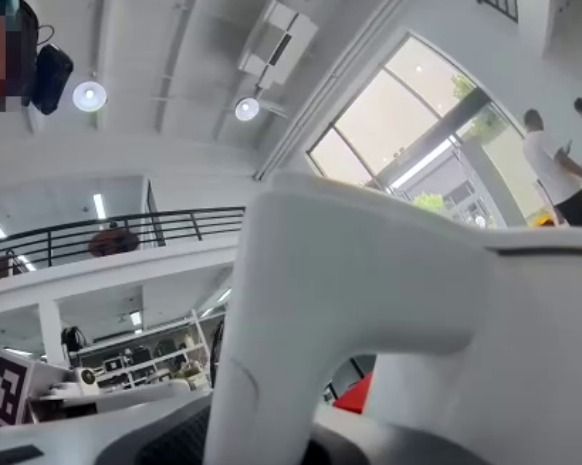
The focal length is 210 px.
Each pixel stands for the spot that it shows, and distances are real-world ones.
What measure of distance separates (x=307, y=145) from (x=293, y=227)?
517.9 cm

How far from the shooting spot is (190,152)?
436.4cm

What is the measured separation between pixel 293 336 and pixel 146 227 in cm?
405.5

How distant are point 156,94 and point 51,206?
3.479 m

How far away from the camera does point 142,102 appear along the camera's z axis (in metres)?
3.361

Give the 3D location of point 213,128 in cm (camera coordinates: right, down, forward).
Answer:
(-164.5, -243.8, 458.0)

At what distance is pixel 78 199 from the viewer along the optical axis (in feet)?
11.316

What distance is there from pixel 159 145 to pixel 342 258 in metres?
5.147

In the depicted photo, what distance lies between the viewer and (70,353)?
1360 mm

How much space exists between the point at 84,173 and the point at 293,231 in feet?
15.602

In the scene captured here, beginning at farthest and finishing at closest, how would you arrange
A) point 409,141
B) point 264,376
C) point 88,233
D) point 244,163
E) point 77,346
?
point 244,163
point 409,141
point 88,233
point 77,346
point 264,376

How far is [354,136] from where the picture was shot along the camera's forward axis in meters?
4.384

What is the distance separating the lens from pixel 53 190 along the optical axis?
2933 mm

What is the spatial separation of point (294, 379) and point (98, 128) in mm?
5252

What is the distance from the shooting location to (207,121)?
14.344 ft

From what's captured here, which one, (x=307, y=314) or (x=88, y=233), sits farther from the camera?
(x=88, y=233)

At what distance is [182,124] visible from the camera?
4099 mm

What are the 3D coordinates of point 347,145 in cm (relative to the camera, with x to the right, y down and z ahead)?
(117.6, -179.9, 448.6)

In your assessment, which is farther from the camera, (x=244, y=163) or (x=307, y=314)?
(x=244, y=163)

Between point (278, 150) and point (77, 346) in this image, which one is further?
point (278, 150)

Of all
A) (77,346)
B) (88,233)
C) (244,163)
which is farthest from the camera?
(244,163)

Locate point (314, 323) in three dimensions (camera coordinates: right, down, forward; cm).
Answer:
(0.8, 2.9, 6.5)

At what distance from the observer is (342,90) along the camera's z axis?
398.5 cm
